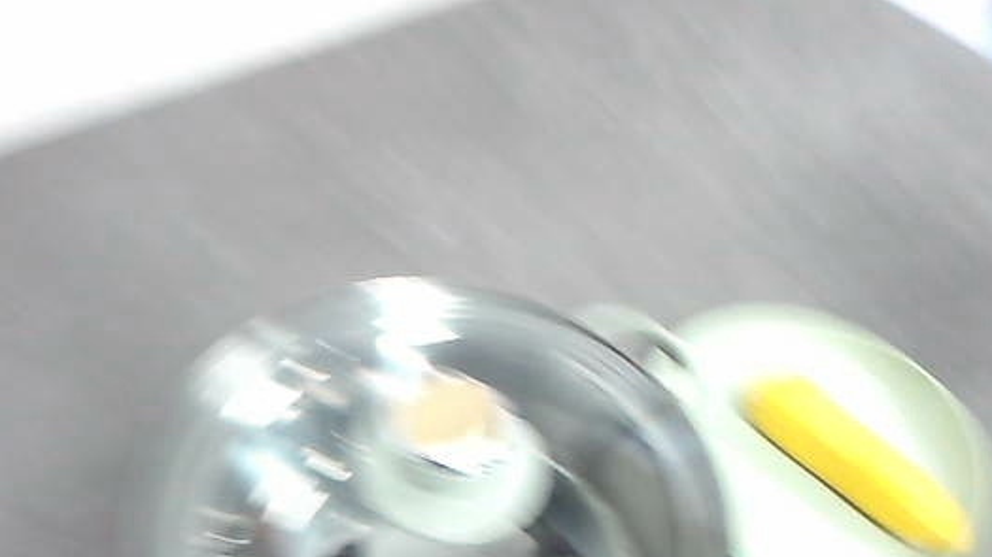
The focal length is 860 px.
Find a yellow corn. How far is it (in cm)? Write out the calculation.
Location: (790, 410)
Edge pixels: (839, 493), (881, 440)
Apparent size = sqrt((881 - 839)**2 + (493 - 440)**2) = 68 px
True size ~ 4.0 cm
Distance = focal length * true size / apparent size = 860 * 4.0 / 68 = 50.6 cm
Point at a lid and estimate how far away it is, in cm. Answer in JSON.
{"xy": [439, 427], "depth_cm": 31.2}
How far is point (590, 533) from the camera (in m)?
0.396
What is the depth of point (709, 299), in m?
0.614
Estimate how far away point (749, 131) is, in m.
0.724
